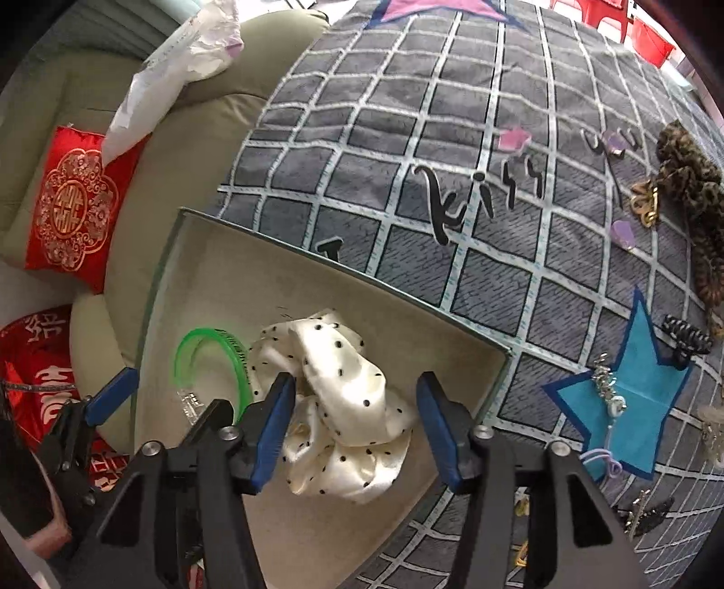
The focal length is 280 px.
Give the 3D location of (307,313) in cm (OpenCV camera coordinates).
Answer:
(-2.5, 0.2, 14.9)

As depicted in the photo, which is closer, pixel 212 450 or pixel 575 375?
pixel 212 450

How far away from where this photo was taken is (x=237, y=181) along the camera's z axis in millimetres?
180

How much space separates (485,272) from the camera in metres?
0.13

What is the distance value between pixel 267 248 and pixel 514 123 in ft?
0.57

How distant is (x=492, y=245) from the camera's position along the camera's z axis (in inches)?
4.99

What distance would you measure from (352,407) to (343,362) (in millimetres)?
16

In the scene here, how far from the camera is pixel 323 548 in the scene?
142mm

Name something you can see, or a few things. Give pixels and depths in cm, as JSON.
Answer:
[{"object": "box", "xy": [254, 271], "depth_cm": 16.0}, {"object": "dotted cream scrunchie", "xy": [343, 403], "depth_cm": 8.9}, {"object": "grey checked rug", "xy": [452, 135], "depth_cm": 13.6}]

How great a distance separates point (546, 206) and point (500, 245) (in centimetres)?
3.9

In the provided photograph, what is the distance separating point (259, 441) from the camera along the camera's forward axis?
2.93 inches

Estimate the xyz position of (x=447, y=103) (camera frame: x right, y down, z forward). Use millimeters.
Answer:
(60, -134, 137)

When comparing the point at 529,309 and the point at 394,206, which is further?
the point at 394,206

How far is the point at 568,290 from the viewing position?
0.11m

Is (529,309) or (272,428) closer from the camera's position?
(272,428)

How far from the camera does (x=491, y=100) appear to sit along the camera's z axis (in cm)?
12.8

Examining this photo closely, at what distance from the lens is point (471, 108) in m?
0.13

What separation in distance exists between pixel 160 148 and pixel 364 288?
55.8cm
